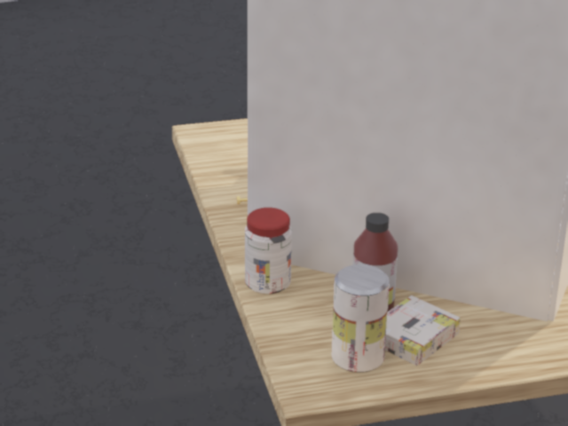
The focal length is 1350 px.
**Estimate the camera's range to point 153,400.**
It's roughly 2.72 m from the lens.

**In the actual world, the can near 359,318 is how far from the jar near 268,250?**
Just about 0.20 m.

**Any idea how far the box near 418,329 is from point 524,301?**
Best guess: 0.16 m.

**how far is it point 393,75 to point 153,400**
About 1.24 m, straight-line.

